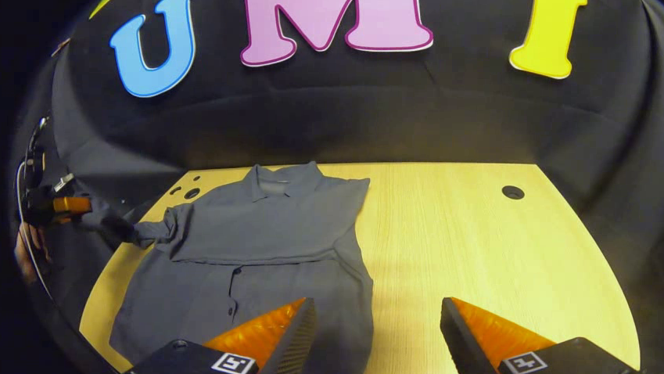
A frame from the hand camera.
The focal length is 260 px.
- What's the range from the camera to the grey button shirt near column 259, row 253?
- about 42.2 cm
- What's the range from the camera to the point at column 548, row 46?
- about 27.7 cm
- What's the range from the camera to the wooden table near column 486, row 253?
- about 34.0 cm
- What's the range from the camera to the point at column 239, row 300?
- about 34.1 cm
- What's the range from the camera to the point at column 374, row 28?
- about 35.4 cm
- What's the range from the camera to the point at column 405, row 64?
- about 40.2 cm
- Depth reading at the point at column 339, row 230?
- about 43.8 cm
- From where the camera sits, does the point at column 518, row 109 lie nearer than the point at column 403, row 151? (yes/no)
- yes
